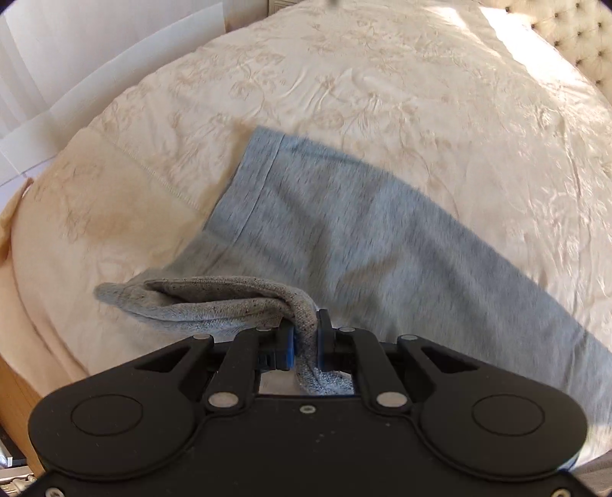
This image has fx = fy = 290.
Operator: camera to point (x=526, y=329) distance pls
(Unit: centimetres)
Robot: 31.1 cm
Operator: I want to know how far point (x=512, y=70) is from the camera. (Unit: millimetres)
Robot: 654 mm
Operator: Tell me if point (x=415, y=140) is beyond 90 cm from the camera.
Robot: no
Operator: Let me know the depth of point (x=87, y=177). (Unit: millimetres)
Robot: 332 mm
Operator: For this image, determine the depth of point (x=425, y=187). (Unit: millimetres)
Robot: 381 mm
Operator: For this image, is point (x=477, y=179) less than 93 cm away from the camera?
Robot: yes
